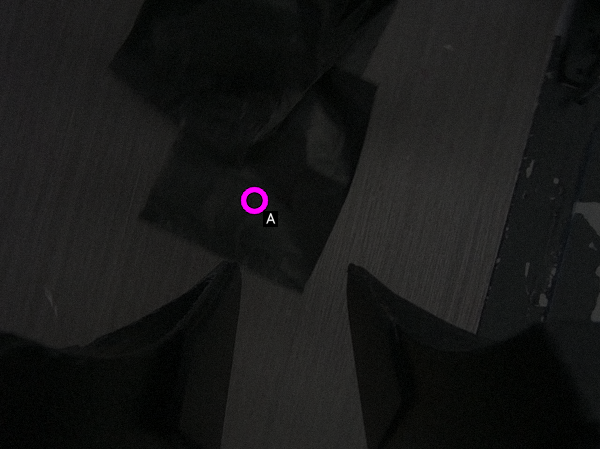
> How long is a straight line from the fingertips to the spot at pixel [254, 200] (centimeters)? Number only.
18.3
